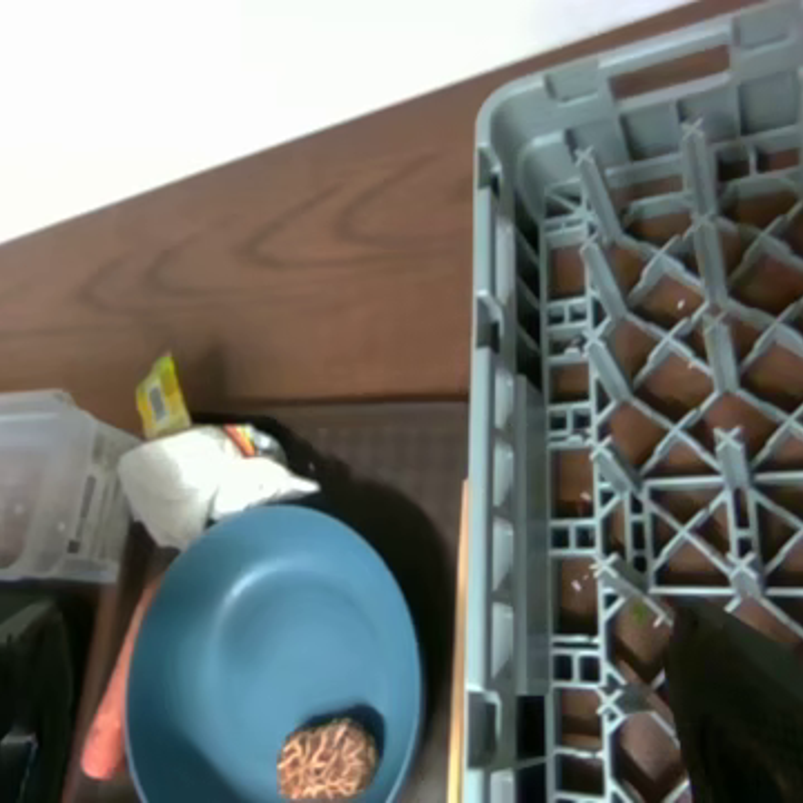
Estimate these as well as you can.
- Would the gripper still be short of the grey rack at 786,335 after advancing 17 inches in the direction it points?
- no
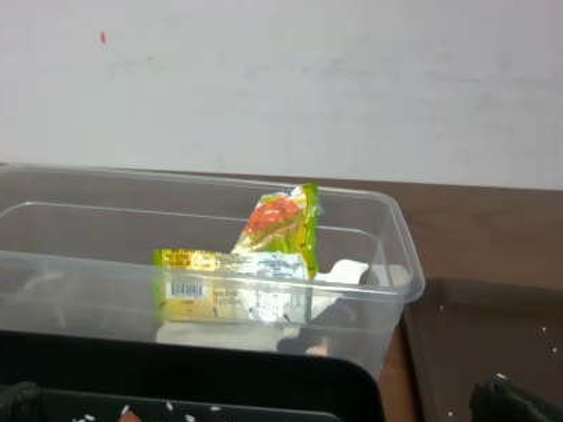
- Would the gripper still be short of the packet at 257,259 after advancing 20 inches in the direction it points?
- no
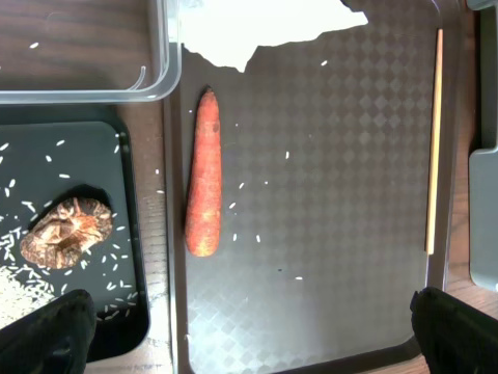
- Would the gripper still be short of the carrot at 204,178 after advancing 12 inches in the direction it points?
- no
